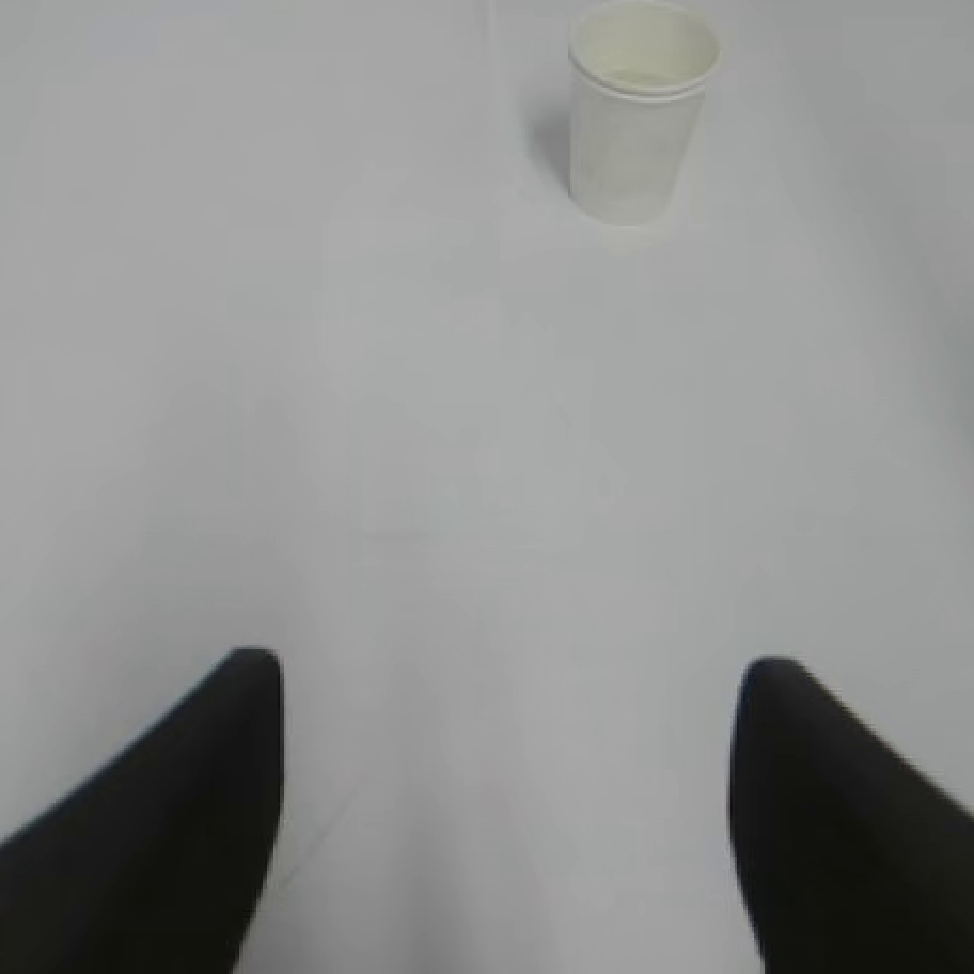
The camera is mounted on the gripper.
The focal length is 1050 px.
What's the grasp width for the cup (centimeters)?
My estimate is 6 centimeters.
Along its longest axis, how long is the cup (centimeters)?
around 10 centimeters
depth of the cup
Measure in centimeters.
It's roughly 52 centimeters from the lens.
